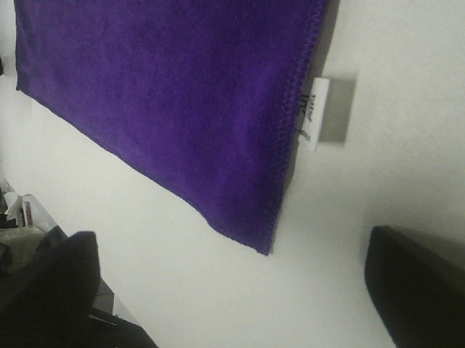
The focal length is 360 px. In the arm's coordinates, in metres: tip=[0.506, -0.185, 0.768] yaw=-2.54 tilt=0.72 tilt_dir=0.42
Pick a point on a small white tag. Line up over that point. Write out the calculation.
Small white tag: at (314, 112)
Going straight down, the gripper lands at: (291, 221)
Error right in the picture ≈ 0.007 m
Error up in the picture ≈ 0.046 m
Picture right, in the arm's axes = (cos(yaw), sin(yaw)) = (cos(-2.54), sin(-2.54)) = (-0.824, -0.566)
Picture up, in the arm's axes = (-sin(yaw), cos(yaw)) = (0.566, -0.824)
Move = error right × picture right + error up × picture up = 0.007 × (-0.824, -0.566) + 0.046 × (0.566, -0.824) = (0.020, -0.042) m
New position = tip + move = (0.506, -0.185) + (0.020, -0.042) = (0.526, -0.227) m
Distance to move = √(0.020² + (-0.042)²) = 0.047 m
Lined up already (within 0.02 m)? 0.047 ≥ 0.02, so no
